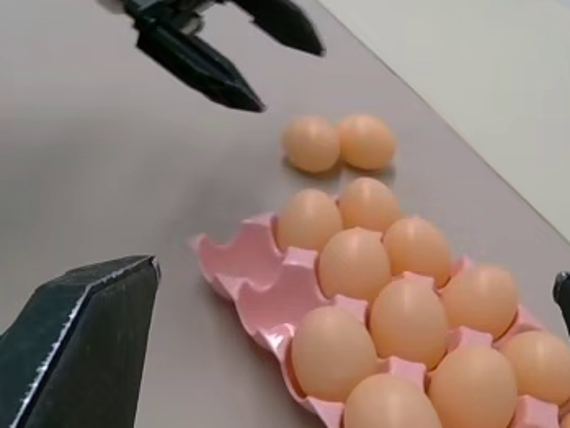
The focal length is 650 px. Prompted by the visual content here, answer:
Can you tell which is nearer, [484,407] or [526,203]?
[484,407]

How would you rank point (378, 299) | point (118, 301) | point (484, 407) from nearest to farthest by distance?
point (118, 301)
point (484, 407)
point (378, 299)

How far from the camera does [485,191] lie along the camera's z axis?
1.599ft

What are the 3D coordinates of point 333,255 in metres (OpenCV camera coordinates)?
(0.026, 0.022, 0.344)

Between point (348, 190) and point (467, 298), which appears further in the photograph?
point (348, 190)

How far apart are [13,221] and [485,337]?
0.280m

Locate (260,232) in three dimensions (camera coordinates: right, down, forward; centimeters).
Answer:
(-1.4, 1.1, 37.3)

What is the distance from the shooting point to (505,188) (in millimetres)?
492

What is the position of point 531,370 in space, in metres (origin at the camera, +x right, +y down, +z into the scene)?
(0.115, 0.073, 0.293)

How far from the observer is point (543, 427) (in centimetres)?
27.6

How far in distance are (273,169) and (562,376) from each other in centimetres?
25.6

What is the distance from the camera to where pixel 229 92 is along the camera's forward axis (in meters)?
0.361

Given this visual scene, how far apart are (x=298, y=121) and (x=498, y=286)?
0.202 meters

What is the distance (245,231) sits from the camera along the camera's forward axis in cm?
37.4

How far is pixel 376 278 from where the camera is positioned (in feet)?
1.103

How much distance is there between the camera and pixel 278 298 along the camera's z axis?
34.1 centimetres

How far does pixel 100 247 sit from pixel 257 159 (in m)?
0.146

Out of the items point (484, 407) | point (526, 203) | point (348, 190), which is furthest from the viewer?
point (526, 203)

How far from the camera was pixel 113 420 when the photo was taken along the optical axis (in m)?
0.079

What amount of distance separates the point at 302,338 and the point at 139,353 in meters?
0.204

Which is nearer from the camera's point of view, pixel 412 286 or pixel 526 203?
pixel 412 286

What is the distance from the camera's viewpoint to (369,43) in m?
0.695

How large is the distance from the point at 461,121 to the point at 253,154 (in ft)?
0.661
